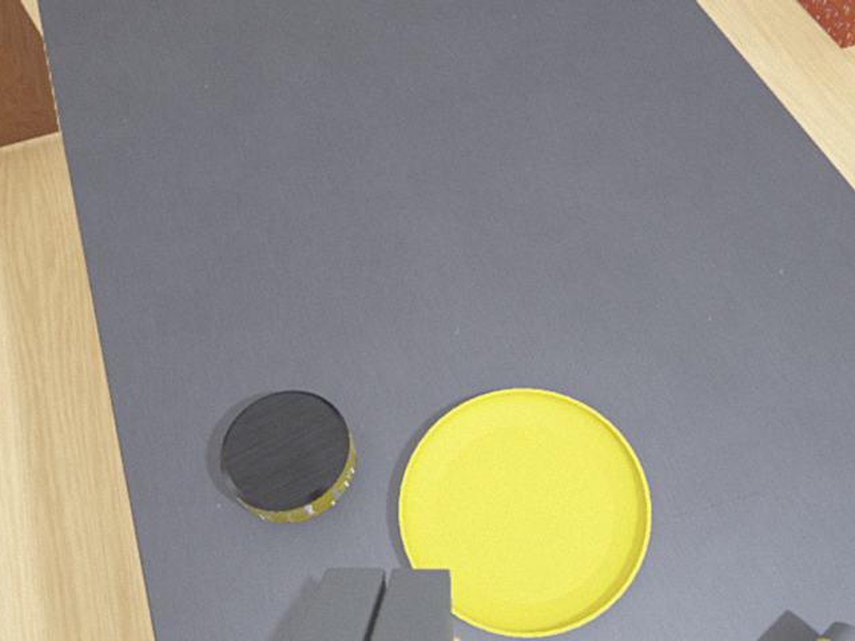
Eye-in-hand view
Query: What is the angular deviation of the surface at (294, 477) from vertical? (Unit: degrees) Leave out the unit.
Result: 90
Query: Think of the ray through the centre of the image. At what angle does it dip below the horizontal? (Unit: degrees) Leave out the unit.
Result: 59
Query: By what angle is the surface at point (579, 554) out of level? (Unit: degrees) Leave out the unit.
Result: 0
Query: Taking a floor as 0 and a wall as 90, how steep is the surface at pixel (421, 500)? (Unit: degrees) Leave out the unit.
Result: 22
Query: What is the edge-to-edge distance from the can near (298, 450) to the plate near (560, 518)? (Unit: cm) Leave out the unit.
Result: 4
